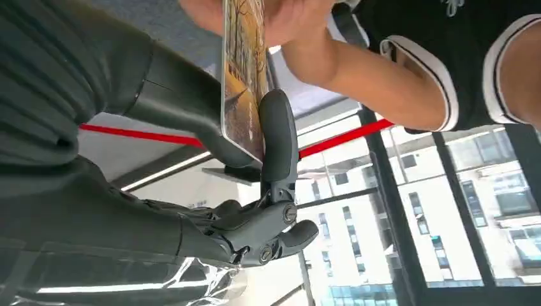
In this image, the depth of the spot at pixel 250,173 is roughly 48.8 in.
